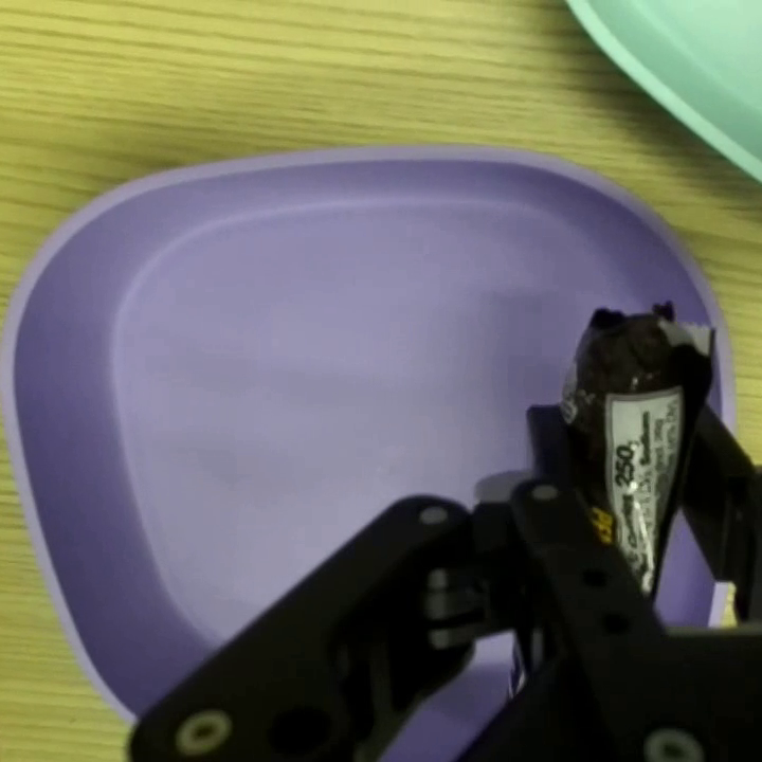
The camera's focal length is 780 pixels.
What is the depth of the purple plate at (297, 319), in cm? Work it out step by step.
True span ≈ 17.2 cm
Edges: (22, 502), (638, 201)
Apparent span = √((638 − 22)² + (502 − 201)²) = 686 px
Depth = focal length × true span / apparent span = 780 × 17.2 / 686 = 19.6 cm
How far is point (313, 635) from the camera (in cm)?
9.5
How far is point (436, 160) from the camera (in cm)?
18.6
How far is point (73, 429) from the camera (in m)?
0.209
